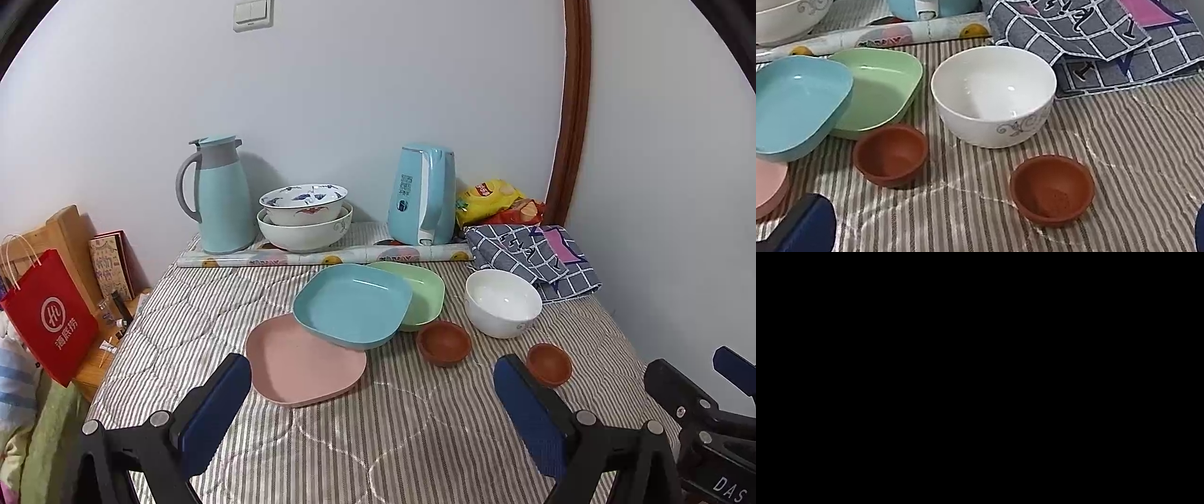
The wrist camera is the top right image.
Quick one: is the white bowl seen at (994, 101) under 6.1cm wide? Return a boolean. false
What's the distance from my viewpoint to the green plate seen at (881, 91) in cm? 49.3cm
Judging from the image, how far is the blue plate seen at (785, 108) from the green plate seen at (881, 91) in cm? 12.2cm
